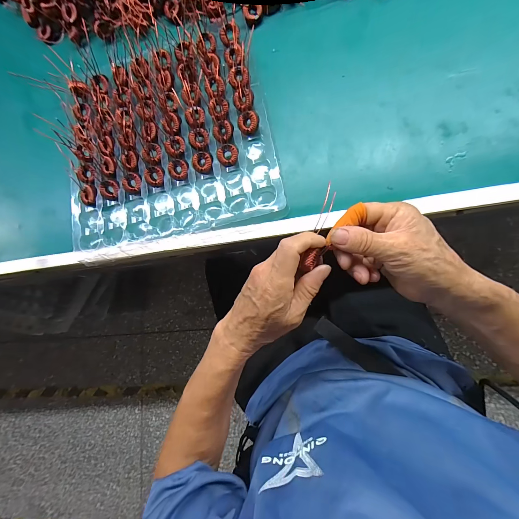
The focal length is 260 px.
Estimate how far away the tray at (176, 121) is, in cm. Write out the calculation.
Edges: (71, 211), (277, 159)
True span ≈ 28.4 cm
Apparent span = √((277 - 71)² + (211 - 159)²) = 212 px
Depth = focal length × true span / apparent span = 260 × 28.4 / 212 = 34.8 cm
